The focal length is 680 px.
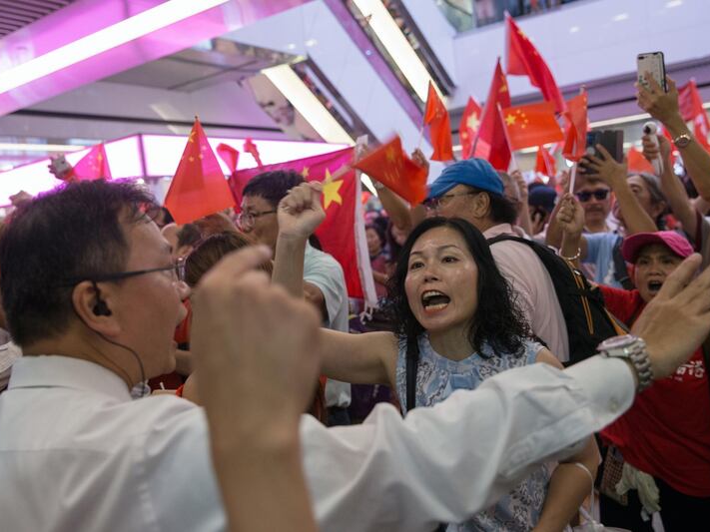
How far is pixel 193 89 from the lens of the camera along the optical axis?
1136 cm

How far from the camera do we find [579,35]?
436 inches

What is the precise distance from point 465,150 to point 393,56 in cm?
589

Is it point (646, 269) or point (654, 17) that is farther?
point (654, 17)

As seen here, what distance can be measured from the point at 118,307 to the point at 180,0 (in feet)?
13.7

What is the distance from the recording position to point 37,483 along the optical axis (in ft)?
3.11

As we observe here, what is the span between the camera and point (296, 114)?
10.0 meters

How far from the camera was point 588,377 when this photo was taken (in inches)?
38.8

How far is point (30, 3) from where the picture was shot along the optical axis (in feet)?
15.4

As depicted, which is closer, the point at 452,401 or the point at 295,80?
the point at 452,401

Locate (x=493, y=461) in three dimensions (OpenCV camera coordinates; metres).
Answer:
(0.18, 0.26, 0.90)

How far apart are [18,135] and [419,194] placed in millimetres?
7823

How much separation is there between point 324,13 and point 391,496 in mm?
9362

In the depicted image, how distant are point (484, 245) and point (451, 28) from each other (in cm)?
1145

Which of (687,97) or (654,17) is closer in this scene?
(687,97)

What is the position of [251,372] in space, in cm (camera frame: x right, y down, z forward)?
(-11, 11, 70)

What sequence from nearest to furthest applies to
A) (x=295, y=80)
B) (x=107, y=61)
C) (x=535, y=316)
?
(x=535, y=316) < (x=107, y=61) < (x=295, y=80)

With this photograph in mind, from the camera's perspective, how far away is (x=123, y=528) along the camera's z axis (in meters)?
0.89

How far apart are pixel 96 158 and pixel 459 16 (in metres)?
9.20

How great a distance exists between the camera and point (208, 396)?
2.32 ft

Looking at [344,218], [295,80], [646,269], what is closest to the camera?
[646,269]

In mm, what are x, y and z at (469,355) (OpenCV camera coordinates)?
(303, 237, 1801)

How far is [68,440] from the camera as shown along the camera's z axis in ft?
3.08
